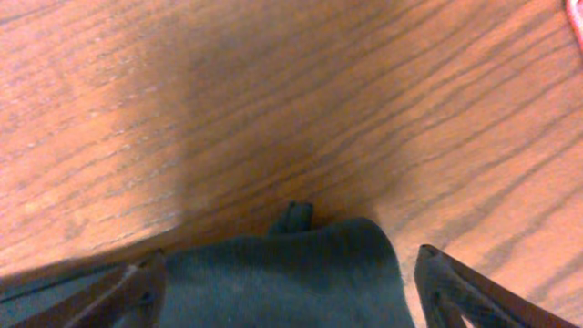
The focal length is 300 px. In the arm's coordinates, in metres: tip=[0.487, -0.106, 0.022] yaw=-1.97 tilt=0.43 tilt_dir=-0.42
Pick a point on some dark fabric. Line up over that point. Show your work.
Dark fabric: at (301, 277)
Where the gripper would land: (288, 256)
Offset right in the image ≈ 0.004 m
Offset up in the image ≈ -0.007 m
Image right, in the arm's axes = (cos(yaw), sin(yaw)) = (cos(-1.97), sin(-1.97)) = (-0.389, -0.921)
Image up, in the arm's axes = (-sin(yaw), cos(yaw)) = (0.921, -0.389)
Move = offset right × image right + offset up × image up = 0.004 × (-0.389, -0.921) + (-0.007) × (0.921, -0.389) = (-0.008, -0.001) m
New position = tip + move = (0.487, -0.106) + (-0.008, -0.001) = (0.479, -0.107) m
Distance to move = √((-0.008)² + (-0.001)²) = 0.008 m
Lined up to begin with (within 0.02 m)? 0.008 < 0.02, so yes
